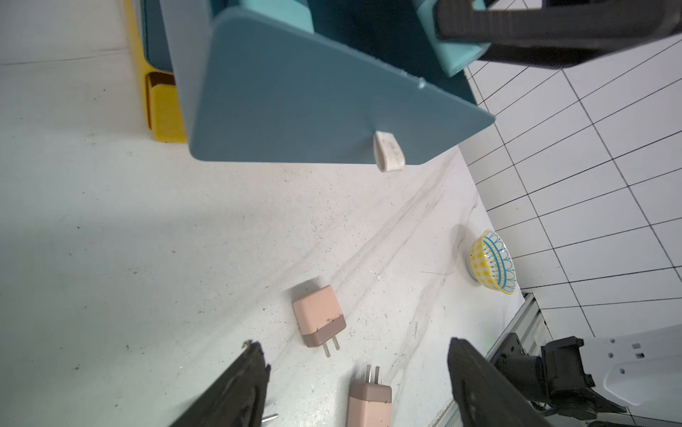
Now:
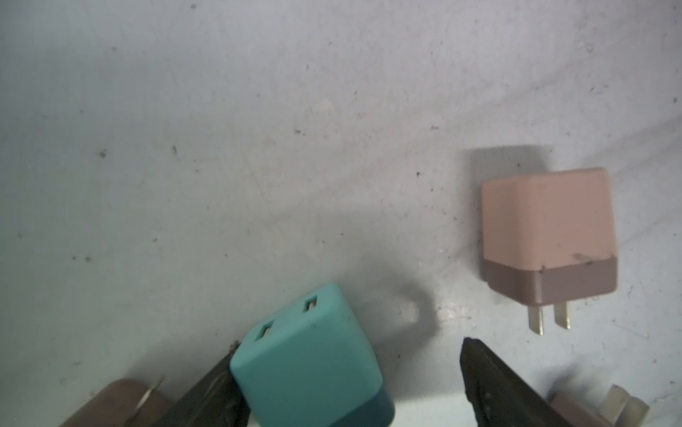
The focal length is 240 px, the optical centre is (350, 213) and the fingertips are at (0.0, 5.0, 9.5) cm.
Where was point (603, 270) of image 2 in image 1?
[339, 321]
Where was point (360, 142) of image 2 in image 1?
[233, 305]
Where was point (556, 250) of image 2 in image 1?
[319, 321]
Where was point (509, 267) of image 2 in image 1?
[308, 334]
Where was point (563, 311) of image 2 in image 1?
[337, 343]
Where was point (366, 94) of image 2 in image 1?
[232, 283]
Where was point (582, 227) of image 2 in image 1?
[327, 308]
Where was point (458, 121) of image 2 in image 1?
[277, 281]
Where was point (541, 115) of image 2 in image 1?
[309, 266]
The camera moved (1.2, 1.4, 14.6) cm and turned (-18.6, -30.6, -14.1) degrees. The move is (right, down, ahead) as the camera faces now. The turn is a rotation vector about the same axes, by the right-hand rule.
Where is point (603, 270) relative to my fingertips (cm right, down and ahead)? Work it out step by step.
In image 1: (339, 321)
Lens distortion: small
Corrected for the turn = (339, 321) rotated by (18.6, 30.6, 14.1) degrees = (454, 252)
Shift in x = 454 - 603 = -149 px
Pixels from centre = 454 - 350 = 104 px
Depth = (focal length × move right - pixels from centre × move ahead) / shift = (240 × 1.2 - 104 × 14.6) / (-149) = (288 - 1518.4) / (-149) = -1230.4 / (-149) = 8.3 cm
Right of the camera ≈ 8.7 cm
Down from the camera ≈ 1.8 cm
Offset = (right, down, depth) - fingertips = (8.7, 1.8, 8.3) - (0.0, 5.0, 9.5) = (8.7, -3.2, -1.2) cm
Between the fingers? no
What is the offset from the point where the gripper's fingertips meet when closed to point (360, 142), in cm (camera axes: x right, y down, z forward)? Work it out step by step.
In image 1: (233, 305)
Lens distortion: small, but non-square pixels can throw off triangulation
Depth by eye ≈ 9.3 cm
Right of the camera ≈ 0.4 cm
Down from the camera ≈ -2.6 cm
Offset = (right, down, depth) - fingertips = (0.4, -2.6, 9.3) - (0.0, 5.0, 9.5) = (0.4, -7.6, -0.2) cm
Between the fingers? no
